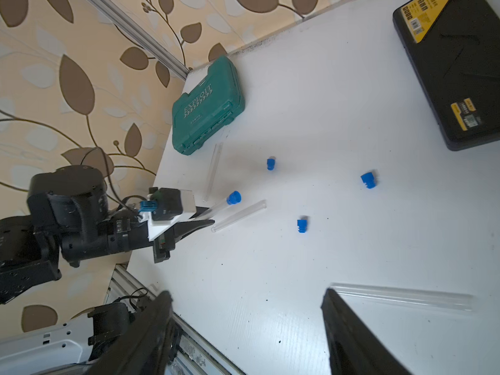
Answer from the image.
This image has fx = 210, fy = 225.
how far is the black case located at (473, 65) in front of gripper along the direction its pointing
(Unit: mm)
243 mm
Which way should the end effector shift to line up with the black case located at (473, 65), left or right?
Right
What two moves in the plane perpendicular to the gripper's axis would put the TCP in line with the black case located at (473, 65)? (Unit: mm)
Right by 294 mm, then up by 95 mm
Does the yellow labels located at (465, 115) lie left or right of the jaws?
Right
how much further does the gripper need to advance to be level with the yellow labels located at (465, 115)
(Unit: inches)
8.1 in
